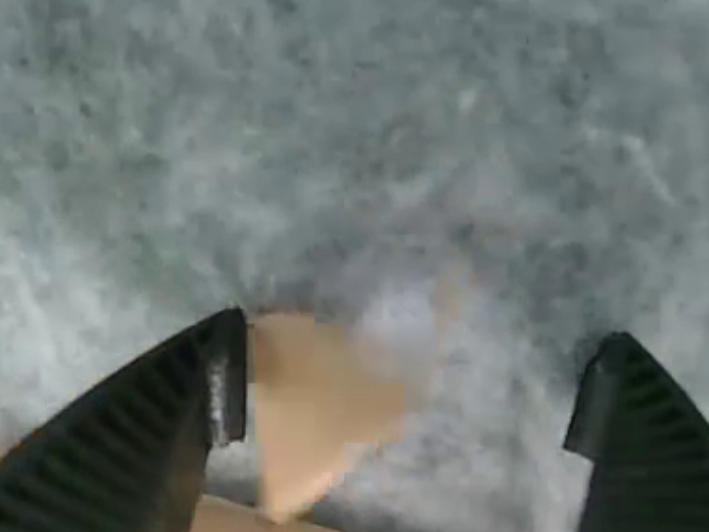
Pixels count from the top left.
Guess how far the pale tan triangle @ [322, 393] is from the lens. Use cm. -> 12.4 centimetres.
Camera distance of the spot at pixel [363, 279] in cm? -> 12.1 centimetres.
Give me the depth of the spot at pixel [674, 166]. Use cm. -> 11.1 centimetres.
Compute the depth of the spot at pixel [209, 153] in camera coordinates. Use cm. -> 11.3 centimetres.
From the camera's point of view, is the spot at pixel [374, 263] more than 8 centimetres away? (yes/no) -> Yes.
